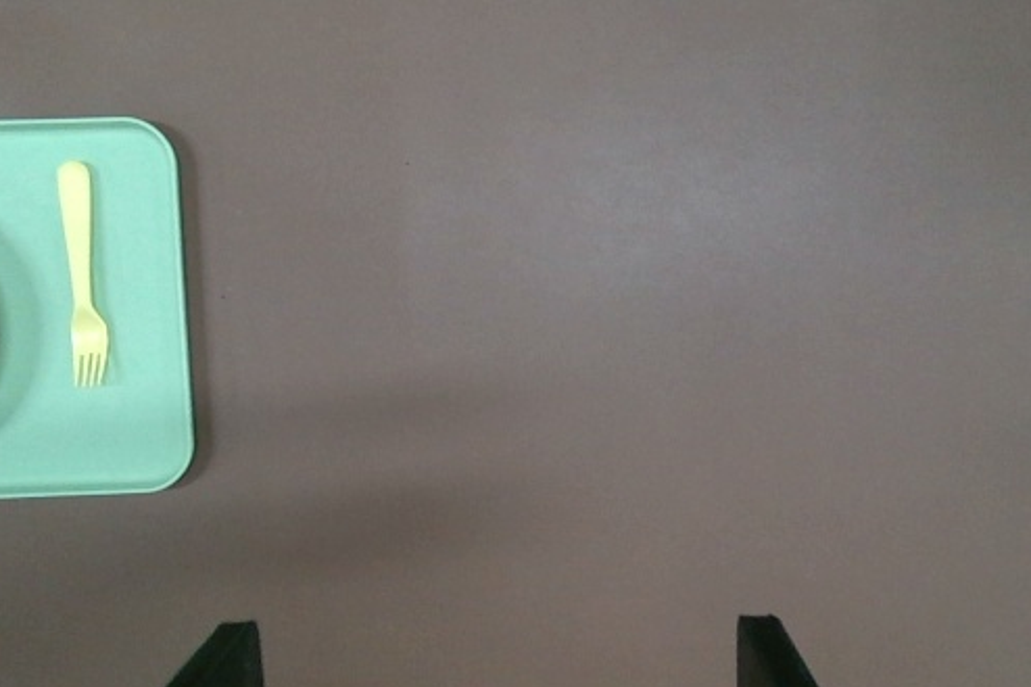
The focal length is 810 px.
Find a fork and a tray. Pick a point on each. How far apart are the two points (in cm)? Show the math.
Fork: at (74, 176), depth ≈ 56.4 cm
Tray: at (36, 435), depth ≈ 57.8 cm
Offset in the image plane ≈ 18.8 cm
Depth offset = 57.8 - 56.4 = 1.4 cm
Total distance = √(offset in the image plane² + depth offset²) = √(18.8² + 1.4²) = 18.9 cm
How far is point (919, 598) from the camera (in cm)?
61.2
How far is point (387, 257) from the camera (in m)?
0.581
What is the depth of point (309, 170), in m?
0.574
